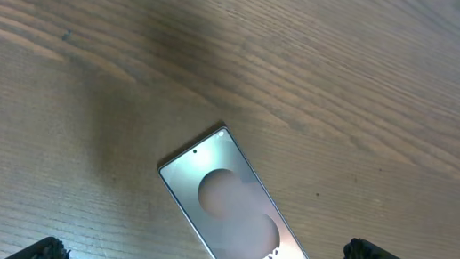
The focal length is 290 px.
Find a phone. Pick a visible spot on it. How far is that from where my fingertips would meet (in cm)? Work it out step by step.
Where the fingertips would meet: pixel (203, 255), depth: about 9.5 cm
Phone: pixel (215, 187), depth: about 26.5 cm
Forward = object depth - fingertip depth = 26.5 - 9.5 = 17.0 cm
Right of the fingertips: about 0.9 cm
Down from the fingertips: about -0.3 cm
Total distance = sqrt(forward^2 + right^2 + down^2) = sqrt(17.0^2 + 0.9^2 + (-0.3)^2) = 17.0 cm
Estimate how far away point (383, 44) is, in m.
0.36
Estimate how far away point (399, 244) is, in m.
0.33
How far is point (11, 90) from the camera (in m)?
0.23
